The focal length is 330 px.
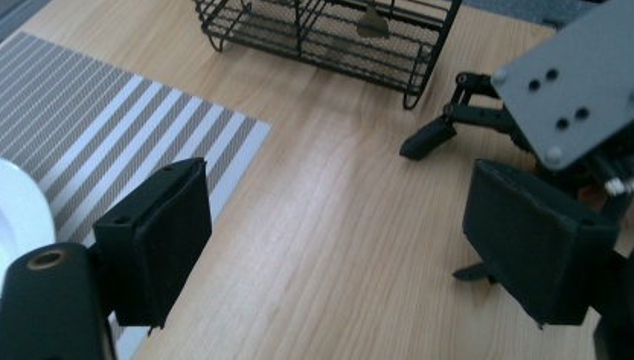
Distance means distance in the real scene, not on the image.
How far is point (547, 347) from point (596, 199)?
0.100m

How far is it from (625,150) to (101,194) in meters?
0.334

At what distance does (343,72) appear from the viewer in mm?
272

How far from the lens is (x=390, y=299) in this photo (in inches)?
8.72

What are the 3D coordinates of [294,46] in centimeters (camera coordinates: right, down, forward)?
(-2.1, -12.7, 31.6)

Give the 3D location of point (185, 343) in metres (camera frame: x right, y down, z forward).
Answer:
(-0.086, 0.106, 0.213)

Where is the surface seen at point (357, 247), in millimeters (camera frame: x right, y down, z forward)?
(29, 49, 238)

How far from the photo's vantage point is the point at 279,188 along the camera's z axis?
0.259 metres

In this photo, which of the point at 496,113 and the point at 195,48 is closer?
the point at 496,113

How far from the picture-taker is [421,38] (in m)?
0.318

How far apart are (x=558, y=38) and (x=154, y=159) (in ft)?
0.907

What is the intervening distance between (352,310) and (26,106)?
0.339 m

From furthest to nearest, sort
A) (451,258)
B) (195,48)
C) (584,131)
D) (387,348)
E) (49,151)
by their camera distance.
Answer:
(195,48) > (49,151) > (451,258) > (387,348) > (584,131)

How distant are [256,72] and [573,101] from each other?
0.248m

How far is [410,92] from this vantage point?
26.0 centimetres

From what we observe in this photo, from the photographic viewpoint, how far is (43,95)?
30.7cm

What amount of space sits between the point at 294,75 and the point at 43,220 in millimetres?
222

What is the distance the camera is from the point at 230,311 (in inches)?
8.67

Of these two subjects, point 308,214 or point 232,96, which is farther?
point 232,96

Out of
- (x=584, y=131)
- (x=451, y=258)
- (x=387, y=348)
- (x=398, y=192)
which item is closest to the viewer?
(x=584, y=131)

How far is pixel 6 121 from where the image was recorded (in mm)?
295

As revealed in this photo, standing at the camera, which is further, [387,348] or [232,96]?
[232,96]

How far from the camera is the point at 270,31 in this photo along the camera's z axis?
12.40 inches
